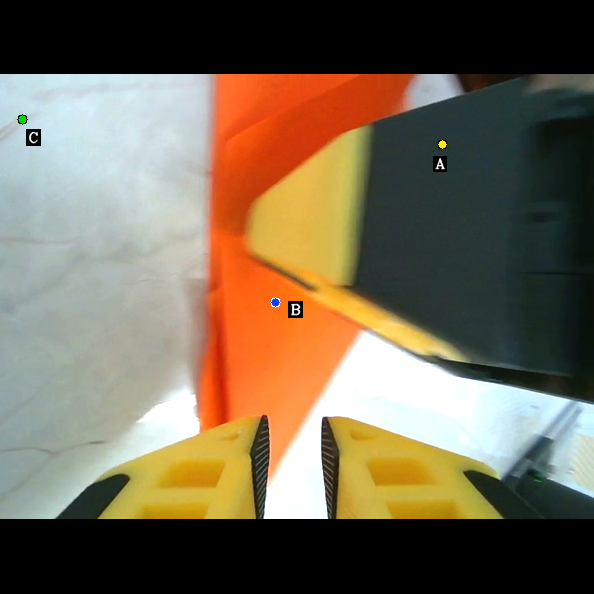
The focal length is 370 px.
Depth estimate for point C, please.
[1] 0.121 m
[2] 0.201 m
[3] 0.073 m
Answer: [3]
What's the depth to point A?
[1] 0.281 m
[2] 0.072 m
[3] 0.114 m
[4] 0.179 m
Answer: [2]
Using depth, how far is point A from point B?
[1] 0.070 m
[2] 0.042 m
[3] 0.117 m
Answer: [1]
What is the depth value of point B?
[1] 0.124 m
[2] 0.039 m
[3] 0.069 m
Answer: [1]
